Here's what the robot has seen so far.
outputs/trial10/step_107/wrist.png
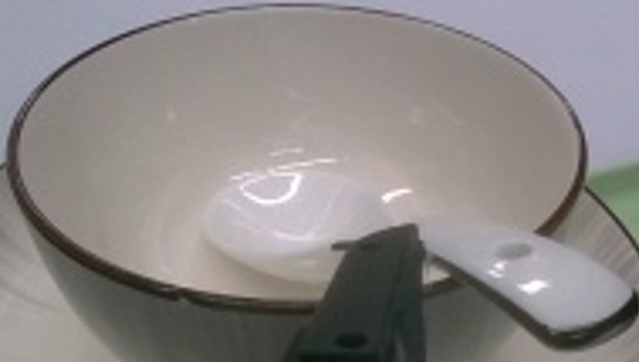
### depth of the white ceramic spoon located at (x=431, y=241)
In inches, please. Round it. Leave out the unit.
4

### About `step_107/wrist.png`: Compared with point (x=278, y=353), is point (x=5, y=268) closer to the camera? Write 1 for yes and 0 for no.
0

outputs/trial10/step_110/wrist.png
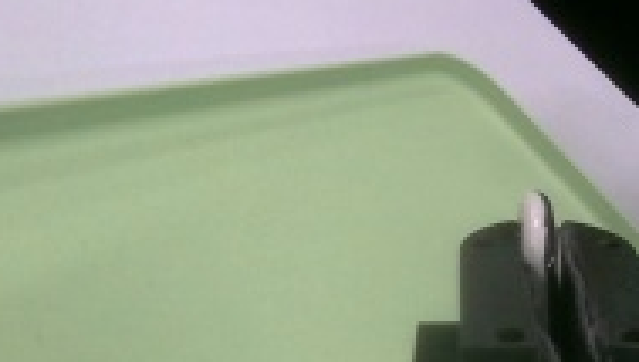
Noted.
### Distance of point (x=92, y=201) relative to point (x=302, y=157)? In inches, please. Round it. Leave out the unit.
3

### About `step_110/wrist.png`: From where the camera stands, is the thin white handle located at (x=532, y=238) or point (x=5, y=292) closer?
thin white handle located at (x=532, y=238)

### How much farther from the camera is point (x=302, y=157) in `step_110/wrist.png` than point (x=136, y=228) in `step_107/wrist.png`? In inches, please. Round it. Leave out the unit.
4

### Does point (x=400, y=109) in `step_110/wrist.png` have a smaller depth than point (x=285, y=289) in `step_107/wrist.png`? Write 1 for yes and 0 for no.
0

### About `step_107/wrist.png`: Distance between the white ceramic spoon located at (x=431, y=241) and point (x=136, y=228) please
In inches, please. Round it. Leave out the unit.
4

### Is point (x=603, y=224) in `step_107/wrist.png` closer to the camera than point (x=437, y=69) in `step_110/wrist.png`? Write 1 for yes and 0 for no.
1

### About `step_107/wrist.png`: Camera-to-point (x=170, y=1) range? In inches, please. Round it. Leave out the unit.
15

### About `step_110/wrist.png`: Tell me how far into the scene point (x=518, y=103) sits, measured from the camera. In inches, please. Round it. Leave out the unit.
17

